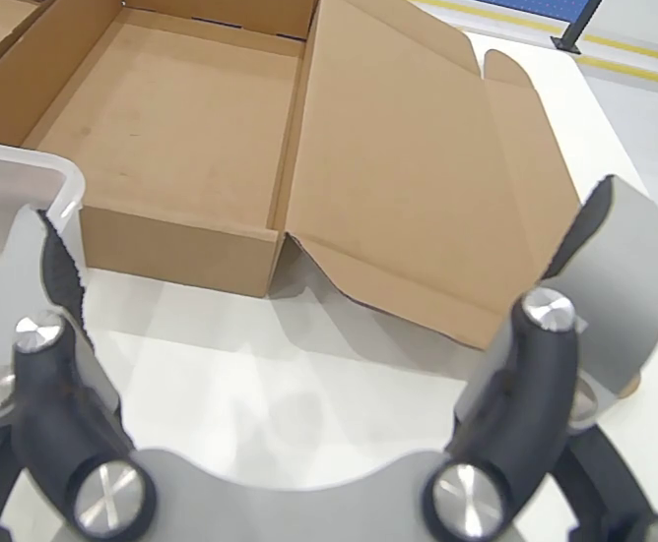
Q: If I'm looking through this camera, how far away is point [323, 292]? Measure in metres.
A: That's 0.321 metres.
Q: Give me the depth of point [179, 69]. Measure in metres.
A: I'd estimate 0.411 metres.
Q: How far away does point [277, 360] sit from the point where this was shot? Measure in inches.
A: 11.5 inches.
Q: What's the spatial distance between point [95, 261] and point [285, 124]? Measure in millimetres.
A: It comes to 197 millimetres.
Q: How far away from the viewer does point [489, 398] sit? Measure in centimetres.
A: About 8.3 centimetres.
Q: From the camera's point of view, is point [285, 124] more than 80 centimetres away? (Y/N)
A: N
